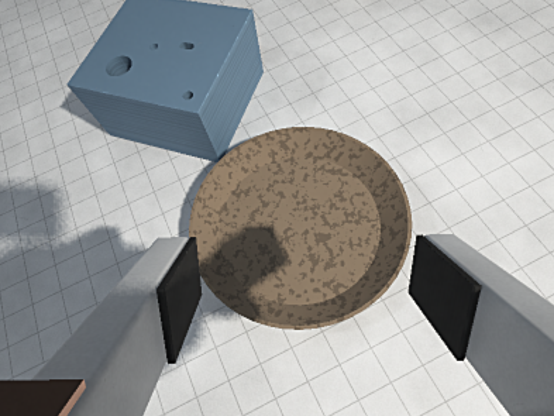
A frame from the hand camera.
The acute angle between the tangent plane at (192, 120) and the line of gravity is 0°.
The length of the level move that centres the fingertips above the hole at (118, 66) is 19.4 cm.
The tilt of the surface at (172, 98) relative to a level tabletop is 0°.
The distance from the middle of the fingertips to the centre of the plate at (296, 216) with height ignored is 5.6 cm.
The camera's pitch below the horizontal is 62°.
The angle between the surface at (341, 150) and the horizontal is 42°.
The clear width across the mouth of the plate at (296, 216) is 13.1 cm.
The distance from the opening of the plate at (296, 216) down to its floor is 1.2 cm.
